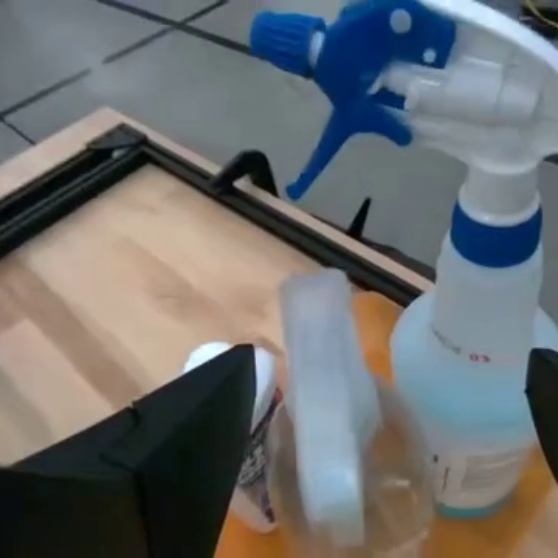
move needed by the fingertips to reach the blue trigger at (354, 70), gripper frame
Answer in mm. left 8 mm, then up 62 mm, then forward 65 mm
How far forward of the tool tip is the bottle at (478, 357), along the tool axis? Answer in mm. 93 mm
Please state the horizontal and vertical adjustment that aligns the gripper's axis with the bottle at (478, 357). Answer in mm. right 45 mm, then down 49 mm
